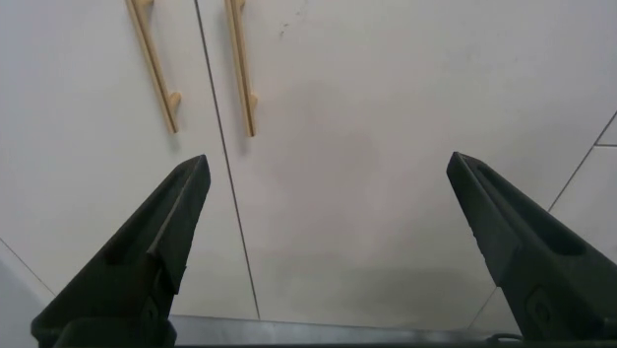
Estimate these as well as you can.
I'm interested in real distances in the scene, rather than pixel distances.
Operator: I'm wondering how far point column 500, row 110 is from point column 231, row 299. Use a full sentence.
Robot: The distance separating point column 231, row 299 and point column 500, row 110 is roughly 52.6 cm.
Operator: how far is point column 247, row 266 from point column 525, row 157 in real life
Use a full sentence.
Robot: In the real scene, point column 525, row 157 and point column 247, row 266 are separated by 41.4 cm, point to point.
Operator: Estimate depth: point column 183, row 117. Use a full sentence.
Robot: The camera is separated from point column 183, row 117 by 33.4 cm.
Operator: Give me the range from the camera to point column 1, row 195. Use a full sentence.
Robot: The scene depth at point column 1, row 195 is 42.4 cm.
Operator: Is point column 247, row 266 or is point column 525, row 157 the farther one from the camera? Use a full sentence.
Robot: For point column 247, row 266 versus point column 525, row 157, the deeper object is point column 247, row 266.
Operator: How far is point column 231, row 299 from where the picture was taken? Use a full sentence.
Robot: Relative to the camera, point column 231, row 299 sits at a depth of 59.5 cm.
Operator: Depth ordering question: point column 210, row 220 in front of point column 500, row 110 relative to the camera?
Robot: No
Operator: From point column 183, row 117, how far is point column 1, row 195? Use a full sentence.
Robot: Point column 183, row 117 and point column 1, row 195 are 31.0 cm apart.
